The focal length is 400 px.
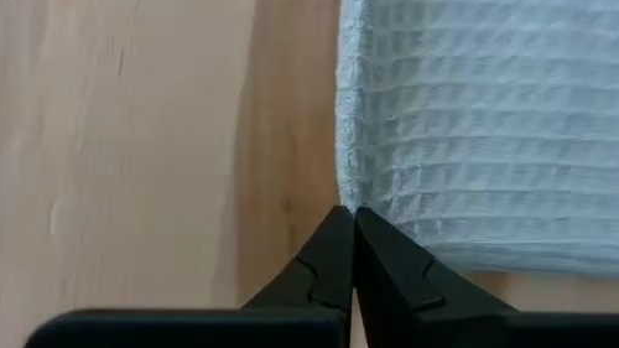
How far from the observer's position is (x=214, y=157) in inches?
4.54

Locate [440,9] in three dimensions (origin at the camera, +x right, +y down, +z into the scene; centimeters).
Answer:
(3.9, -4.9, 11.7)

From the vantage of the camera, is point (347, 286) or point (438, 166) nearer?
point (347, 286)

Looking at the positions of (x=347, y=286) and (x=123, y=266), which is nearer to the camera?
(x=347, y=286)

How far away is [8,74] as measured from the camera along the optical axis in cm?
11.2

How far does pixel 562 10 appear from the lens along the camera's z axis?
0.386 feet

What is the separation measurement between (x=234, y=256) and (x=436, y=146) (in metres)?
0.067

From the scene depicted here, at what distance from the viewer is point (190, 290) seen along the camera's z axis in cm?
11.7

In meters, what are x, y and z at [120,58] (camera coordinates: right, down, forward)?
(-0.053, -0.033, 0.113)

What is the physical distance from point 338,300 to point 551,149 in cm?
9.4

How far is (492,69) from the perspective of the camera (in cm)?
11.8

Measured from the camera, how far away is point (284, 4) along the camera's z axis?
0.115 m

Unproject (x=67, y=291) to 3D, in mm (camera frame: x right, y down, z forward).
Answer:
(-69, 33, 115)

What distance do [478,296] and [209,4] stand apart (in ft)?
0.332

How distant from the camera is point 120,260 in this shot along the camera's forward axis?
0.378 feet

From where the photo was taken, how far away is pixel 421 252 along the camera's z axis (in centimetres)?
7.8

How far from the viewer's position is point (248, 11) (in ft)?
0.375

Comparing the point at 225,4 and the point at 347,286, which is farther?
the point at 225,4

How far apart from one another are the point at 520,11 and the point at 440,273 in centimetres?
9.1

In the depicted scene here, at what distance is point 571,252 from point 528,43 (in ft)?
0.211
